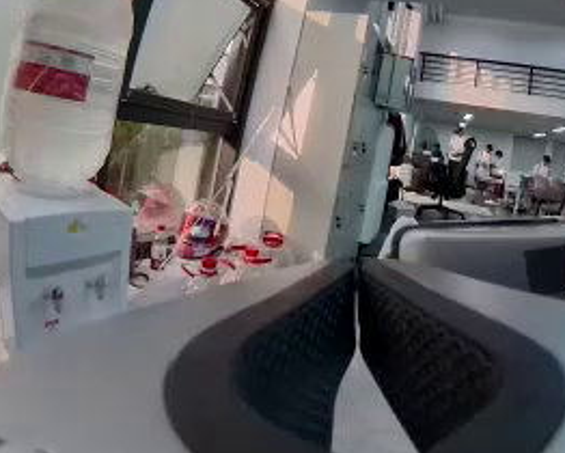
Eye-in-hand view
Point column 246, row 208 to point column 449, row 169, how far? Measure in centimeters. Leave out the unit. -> 309.3
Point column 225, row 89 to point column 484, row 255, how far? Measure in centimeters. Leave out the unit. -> 202.2
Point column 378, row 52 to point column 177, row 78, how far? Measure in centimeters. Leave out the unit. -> 130.0
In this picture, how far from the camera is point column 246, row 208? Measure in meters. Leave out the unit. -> 2.017
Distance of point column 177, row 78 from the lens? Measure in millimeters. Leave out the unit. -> 1640
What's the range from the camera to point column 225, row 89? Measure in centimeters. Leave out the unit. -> 191.0
